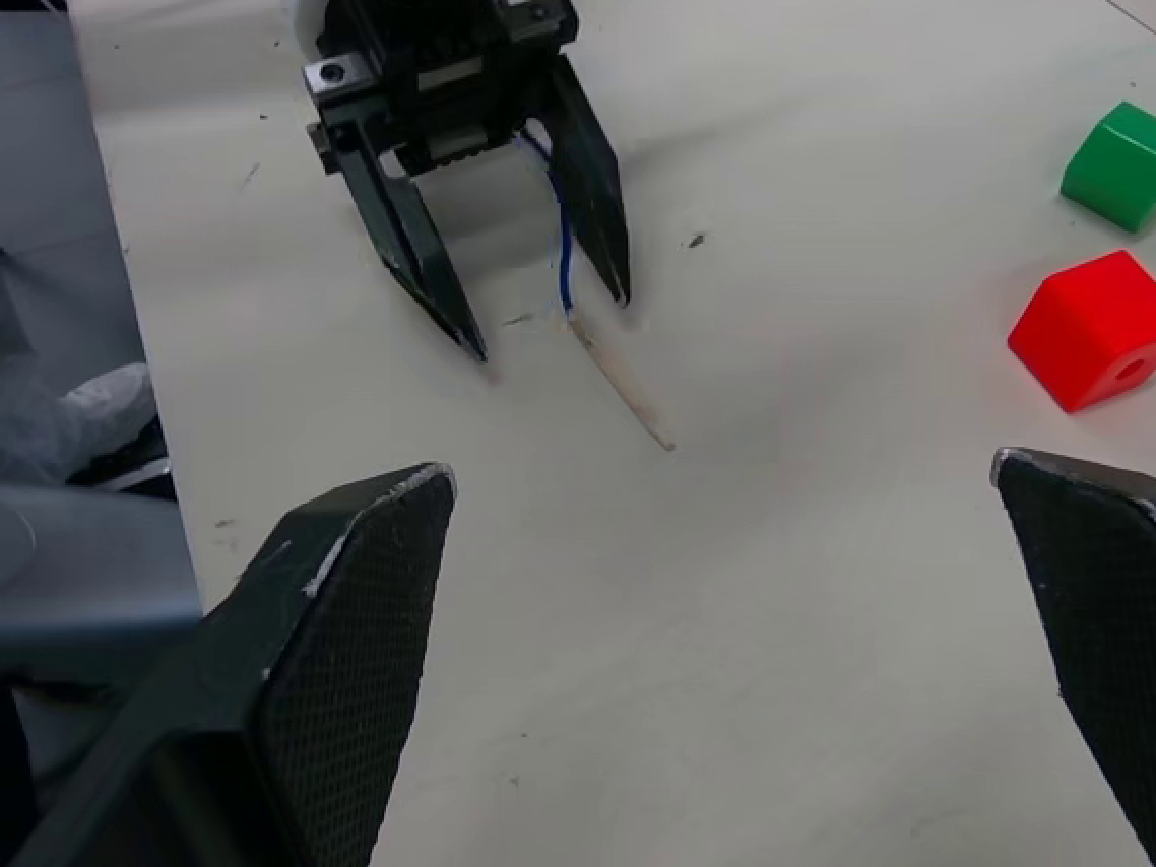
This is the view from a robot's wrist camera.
Prompt: Sweeping a ruler's edge top-to-bottom across the picture, which object does it meet first, the red block seen at (1100, 327) or the green block seen at (1134, 157)?
(a) the red block (b) the green block
Response: b

Prompt: If this photo were flipped left to right, which half would the green block seen at (1134, 157) appear in, right or left?
(a) left (b) right
Response: a

